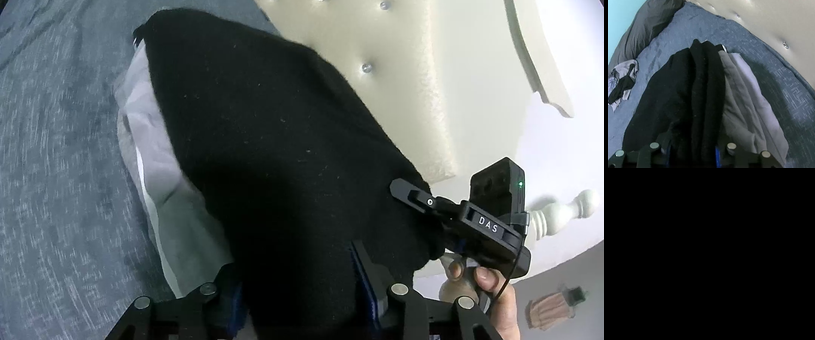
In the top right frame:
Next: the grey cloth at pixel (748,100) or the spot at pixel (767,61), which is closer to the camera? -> The grey cloth at pixel (748,100)
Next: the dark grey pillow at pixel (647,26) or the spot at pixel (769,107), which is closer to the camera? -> The spot at pixel (769,107)
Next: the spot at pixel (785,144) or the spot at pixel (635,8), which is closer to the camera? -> The spot at pixel (785,144)
